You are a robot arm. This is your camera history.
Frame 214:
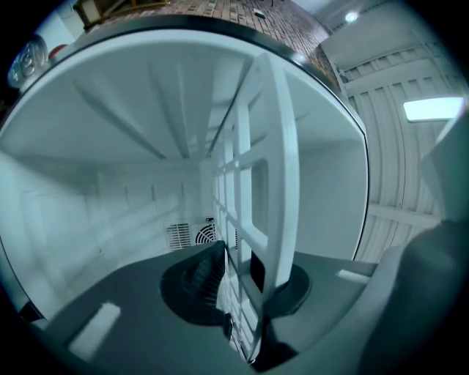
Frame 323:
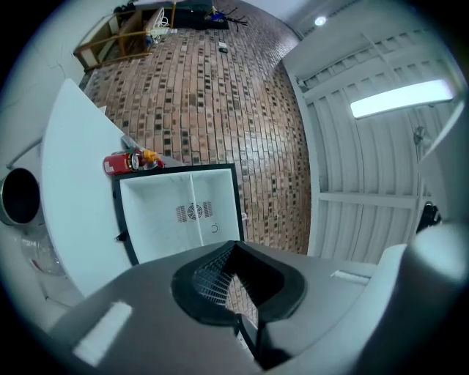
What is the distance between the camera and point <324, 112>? 129.8 cm
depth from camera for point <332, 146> 131.8 cm
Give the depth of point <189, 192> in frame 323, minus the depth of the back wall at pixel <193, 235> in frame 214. 34.7 cm
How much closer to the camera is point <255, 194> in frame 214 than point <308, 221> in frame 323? 103.4 cm
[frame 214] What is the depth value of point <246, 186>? 6.5 cm
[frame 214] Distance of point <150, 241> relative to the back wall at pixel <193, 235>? 9.5 cm
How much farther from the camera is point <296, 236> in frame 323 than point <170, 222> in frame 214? 98.7 cm
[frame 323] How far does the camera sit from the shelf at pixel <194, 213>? 57.0 cm
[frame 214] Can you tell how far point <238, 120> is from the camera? 6.1 cm
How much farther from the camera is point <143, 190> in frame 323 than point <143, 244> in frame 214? 26.9 cm
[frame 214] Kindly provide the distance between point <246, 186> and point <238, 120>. 4.1 cm
